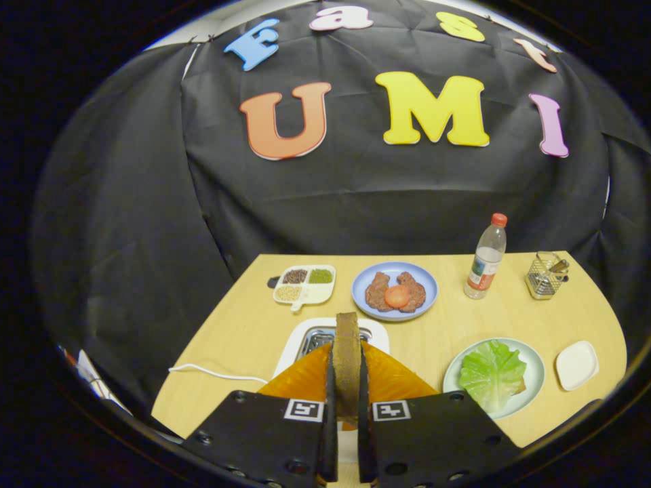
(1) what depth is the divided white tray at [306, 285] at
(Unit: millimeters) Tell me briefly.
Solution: Looking through the camera, the divided white tray at [306, 285] is about 543 millimeters away.
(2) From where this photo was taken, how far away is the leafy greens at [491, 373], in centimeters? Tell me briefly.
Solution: The distance between the lens and the leafy greens at [491, 373] is 20.7 centimeters.
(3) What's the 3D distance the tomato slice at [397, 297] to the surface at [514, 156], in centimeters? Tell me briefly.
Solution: The distance from the tomato slice at [397, 297] to the surface at [514, 156] is 68.0 centimeters.
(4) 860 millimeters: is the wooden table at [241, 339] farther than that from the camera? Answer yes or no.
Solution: no
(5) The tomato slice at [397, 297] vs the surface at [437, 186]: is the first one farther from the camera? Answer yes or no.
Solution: no
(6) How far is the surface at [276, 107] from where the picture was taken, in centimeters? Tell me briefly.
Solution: Seen from the camera, the surface at [276, 107] lies at a depth of 57.7 centimeters.
